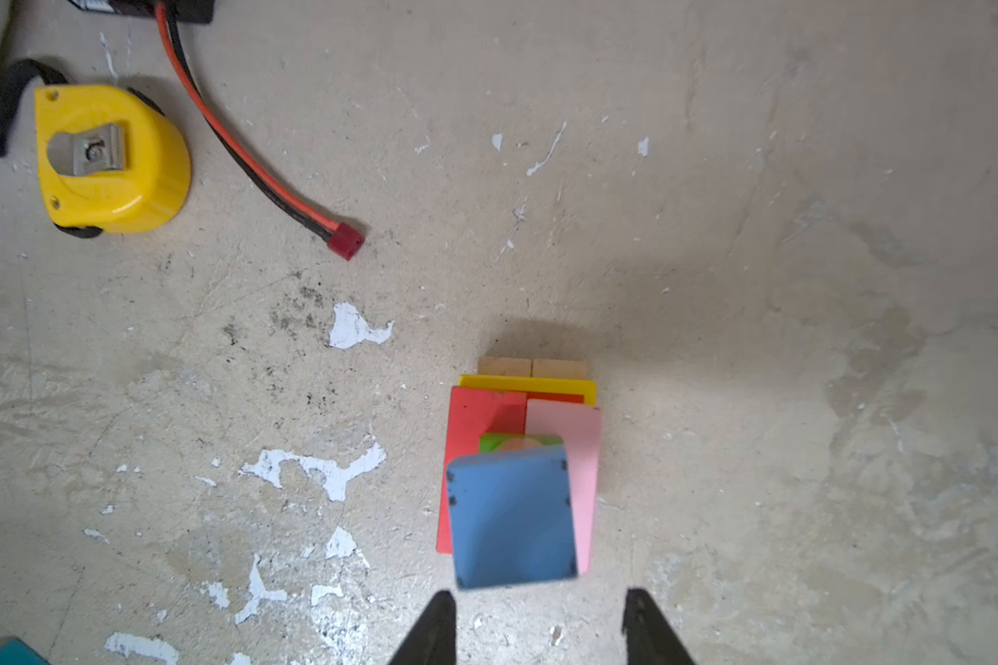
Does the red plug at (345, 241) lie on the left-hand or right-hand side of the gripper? left
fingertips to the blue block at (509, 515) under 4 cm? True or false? true
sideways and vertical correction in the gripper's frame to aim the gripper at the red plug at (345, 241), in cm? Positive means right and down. (-8.8, -4.7)
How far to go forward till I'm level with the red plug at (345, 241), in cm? 14.7
